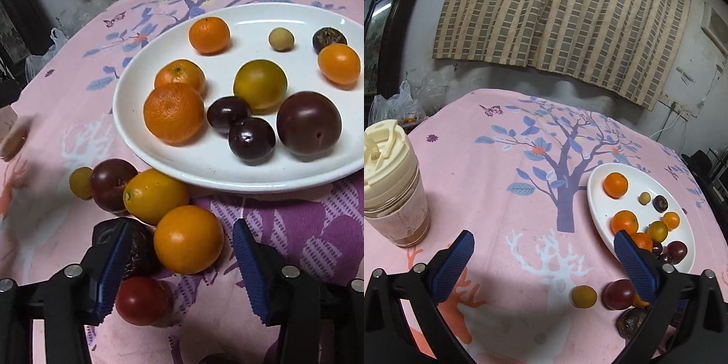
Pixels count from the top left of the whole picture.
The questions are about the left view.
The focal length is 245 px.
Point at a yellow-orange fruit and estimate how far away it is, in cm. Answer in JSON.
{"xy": [155, 196], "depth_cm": 13.9}
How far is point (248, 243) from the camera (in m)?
0.094
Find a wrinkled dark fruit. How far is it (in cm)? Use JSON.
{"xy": [140, 250], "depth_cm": 13.4}
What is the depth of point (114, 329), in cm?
12.5
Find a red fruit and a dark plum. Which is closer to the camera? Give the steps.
Red fruit: at (142, 300), depth ≈ 11.1 cm
Dark plum: at (113, 184), depth ≈ 15.7 cm
Depths: 11.1 < 15.7
Closer: red fruit
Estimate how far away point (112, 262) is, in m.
0.085
